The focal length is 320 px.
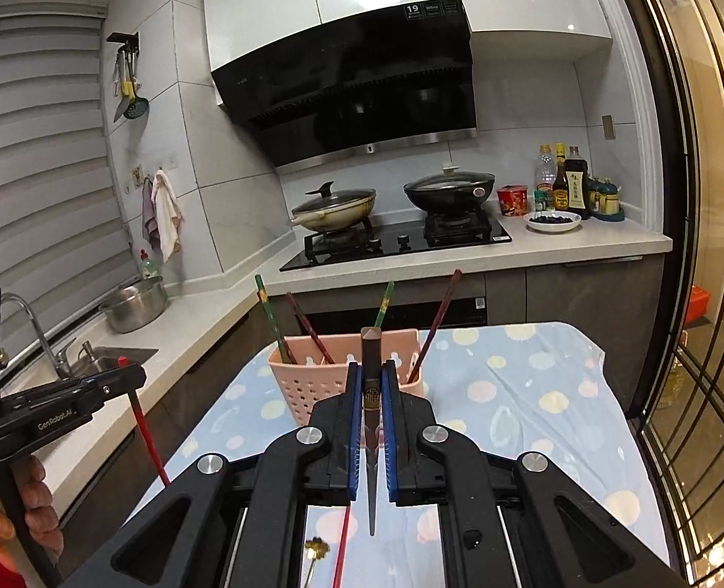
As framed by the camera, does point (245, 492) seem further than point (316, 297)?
No

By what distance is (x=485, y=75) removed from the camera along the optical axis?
3.415ft

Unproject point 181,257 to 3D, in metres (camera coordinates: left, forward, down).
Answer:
(0.658, 1.031, -0.131)

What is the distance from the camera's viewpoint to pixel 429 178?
1.057m

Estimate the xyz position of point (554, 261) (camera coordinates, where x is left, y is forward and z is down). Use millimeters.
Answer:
(-515, 748, -86)

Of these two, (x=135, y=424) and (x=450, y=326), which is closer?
(x=135, y=424)

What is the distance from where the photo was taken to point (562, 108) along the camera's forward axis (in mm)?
1008

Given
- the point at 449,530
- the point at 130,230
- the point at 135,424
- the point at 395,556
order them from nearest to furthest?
the point at 449,530 < the point at 395,556 < the point at 135,424 < the point at 130,230

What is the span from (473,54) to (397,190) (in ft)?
2.238

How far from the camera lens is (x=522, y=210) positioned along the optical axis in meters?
1.107

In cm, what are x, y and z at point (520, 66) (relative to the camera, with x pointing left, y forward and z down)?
(-66.2, 97.9, -96.7)

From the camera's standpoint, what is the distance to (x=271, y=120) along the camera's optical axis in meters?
1.107

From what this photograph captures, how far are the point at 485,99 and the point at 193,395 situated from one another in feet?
4.785

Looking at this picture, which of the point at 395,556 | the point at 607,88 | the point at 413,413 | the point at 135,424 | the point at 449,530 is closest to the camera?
the point at 449,530

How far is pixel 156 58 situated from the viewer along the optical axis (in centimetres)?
72.3

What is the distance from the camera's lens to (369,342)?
10.9 centimetres

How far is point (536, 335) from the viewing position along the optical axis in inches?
20.86

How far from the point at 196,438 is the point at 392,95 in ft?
3.972

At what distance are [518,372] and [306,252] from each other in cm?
87.0

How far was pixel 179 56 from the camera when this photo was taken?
2.409 feet

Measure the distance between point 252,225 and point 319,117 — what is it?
1.664ft

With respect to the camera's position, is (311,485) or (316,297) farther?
(316,297)

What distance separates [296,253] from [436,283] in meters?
0.637
